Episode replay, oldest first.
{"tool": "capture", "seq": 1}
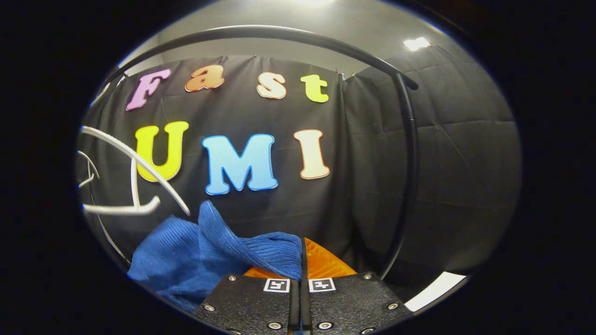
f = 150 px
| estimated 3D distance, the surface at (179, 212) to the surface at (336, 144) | 94.7 centimetres. |
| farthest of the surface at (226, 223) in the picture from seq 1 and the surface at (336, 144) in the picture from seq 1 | The surface at (336, 144) in the picture from seq 1. |
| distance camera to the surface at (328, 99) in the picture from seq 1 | 88.0 centimetres. |
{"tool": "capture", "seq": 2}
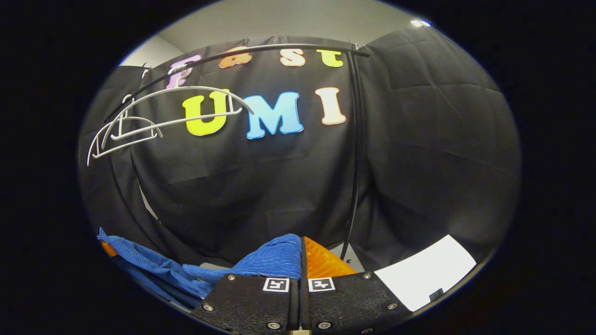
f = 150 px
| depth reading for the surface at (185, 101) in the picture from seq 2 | 62.7 centimetres. |
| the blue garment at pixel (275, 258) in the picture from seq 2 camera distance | 10.4 centimetres. |
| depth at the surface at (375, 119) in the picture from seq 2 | 82.1 centimetres. |
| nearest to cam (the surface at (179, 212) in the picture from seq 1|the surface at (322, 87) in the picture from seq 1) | The surface at (179, 212) in the picture from seq 1. |
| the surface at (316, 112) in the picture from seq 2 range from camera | 86.5 centimetres. |
